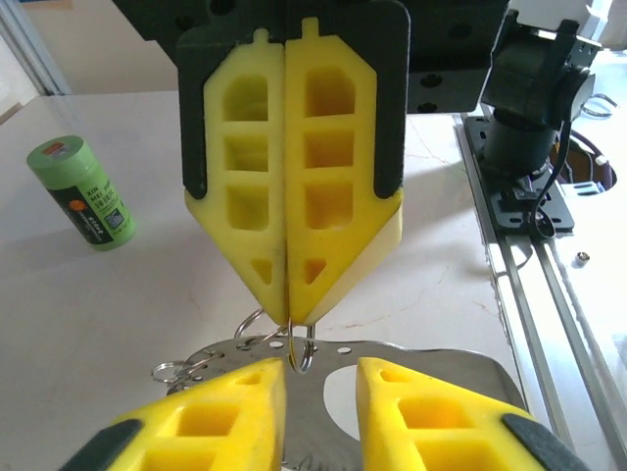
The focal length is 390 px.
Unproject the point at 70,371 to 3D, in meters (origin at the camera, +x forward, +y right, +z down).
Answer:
(0.306, -0.196, 0.109)

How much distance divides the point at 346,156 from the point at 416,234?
0.981ft

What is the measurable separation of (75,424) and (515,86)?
43.4 cm

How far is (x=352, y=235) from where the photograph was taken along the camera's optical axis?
83 mm

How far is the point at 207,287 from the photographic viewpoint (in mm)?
351

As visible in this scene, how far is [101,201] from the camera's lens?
1.187 ft

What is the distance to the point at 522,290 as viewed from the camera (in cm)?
31.6

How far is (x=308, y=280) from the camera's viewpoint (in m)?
0.087

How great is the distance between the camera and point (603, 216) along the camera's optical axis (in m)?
0.361

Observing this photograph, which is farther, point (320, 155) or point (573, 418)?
point (573, 418)

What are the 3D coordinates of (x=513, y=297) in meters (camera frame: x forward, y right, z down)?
(0.313, 0.163, 0.051)

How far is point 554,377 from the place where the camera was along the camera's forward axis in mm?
266

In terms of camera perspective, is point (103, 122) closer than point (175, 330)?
No

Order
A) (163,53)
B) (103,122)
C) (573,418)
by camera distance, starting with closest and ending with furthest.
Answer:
(573,418) → (103,122) → (163,53)

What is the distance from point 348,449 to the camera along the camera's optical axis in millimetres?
247

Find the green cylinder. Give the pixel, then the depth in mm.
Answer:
(80, 191), 344 mm

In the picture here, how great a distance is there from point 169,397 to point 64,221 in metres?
0.447

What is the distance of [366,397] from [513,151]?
1.226ft
